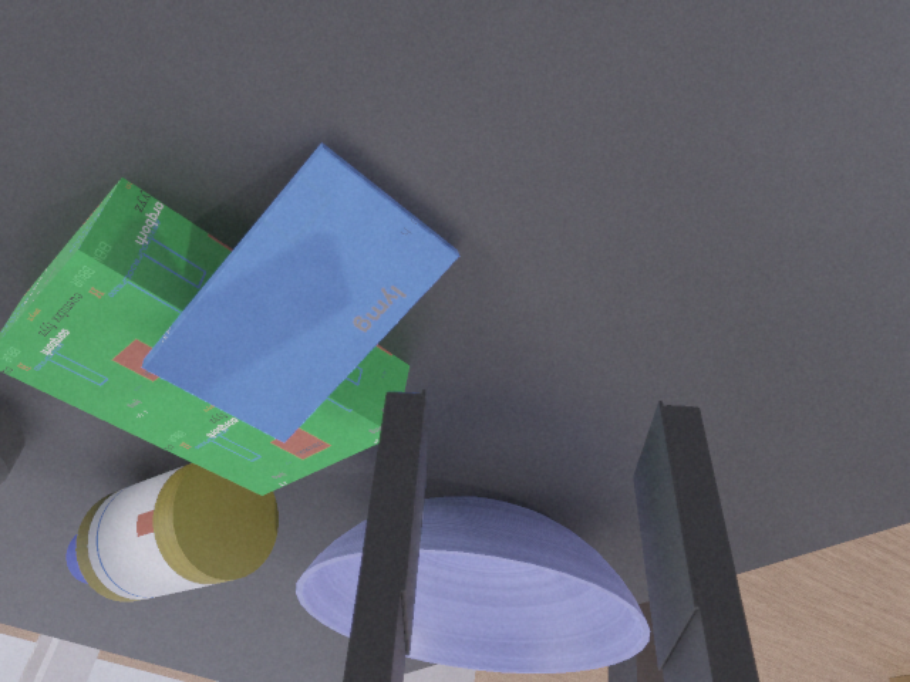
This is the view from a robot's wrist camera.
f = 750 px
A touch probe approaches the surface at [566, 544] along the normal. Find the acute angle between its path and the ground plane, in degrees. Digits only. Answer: 36
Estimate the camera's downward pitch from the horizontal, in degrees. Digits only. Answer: 38
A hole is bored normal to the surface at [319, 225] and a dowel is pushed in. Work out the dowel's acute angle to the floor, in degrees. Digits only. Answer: 62
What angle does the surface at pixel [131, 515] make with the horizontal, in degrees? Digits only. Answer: 79
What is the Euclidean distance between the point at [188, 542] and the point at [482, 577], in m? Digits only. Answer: 0.17
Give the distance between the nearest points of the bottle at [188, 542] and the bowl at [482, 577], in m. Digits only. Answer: 0.02
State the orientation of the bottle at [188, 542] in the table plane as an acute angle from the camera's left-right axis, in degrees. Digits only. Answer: 39
